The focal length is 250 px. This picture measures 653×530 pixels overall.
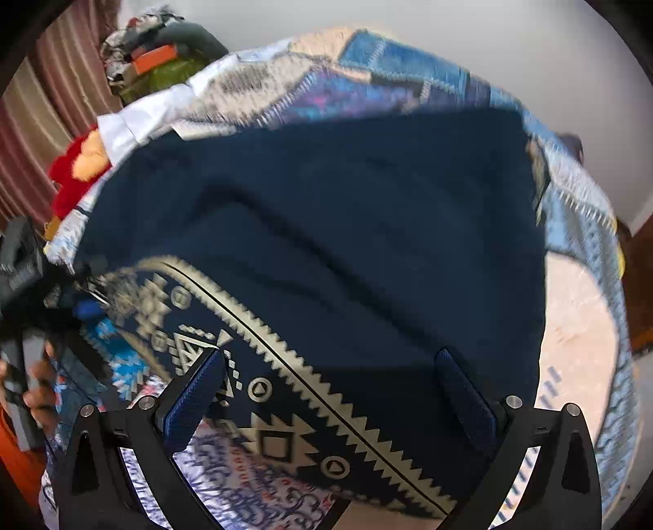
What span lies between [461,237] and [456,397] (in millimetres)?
90

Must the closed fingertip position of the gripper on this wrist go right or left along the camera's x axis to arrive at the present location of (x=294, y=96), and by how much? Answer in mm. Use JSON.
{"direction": "left", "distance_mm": 59}

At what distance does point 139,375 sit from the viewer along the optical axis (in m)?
0.153

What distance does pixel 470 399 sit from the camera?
0.077 metres

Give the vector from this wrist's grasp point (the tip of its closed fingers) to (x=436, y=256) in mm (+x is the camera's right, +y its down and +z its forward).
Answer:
(59, -47, 1)

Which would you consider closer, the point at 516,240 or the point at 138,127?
the point at 516,240

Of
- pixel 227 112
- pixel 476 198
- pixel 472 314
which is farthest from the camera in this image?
pixel 227 112

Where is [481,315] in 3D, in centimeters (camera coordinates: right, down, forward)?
(8.2, 2.2, 11.6)

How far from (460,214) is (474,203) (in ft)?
0.054

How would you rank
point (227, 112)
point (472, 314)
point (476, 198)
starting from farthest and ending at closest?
point (227, 112), point (476, 198), point (472, 314)

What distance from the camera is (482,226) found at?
0.135 m

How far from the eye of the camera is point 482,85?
0.315 m

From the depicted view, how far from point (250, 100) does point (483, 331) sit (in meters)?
0.443

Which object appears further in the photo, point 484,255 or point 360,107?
point 360,107

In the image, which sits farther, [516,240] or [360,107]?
[360,107]

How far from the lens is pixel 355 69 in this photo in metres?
0.357

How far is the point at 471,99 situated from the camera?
313 millimetres

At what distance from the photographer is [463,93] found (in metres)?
0.317

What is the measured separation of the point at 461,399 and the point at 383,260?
0.080m

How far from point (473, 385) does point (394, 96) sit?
0.437 meters

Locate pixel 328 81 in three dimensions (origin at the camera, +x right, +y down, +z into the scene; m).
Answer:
(-0.001, -0.346, 0.351)

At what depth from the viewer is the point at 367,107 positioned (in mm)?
330

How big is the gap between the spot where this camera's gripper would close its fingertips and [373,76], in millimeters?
472

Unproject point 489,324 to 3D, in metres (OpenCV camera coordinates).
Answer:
(0.087, 0.027, 0.114)

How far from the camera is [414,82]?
0.336m

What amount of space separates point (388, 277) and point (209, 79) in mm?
610
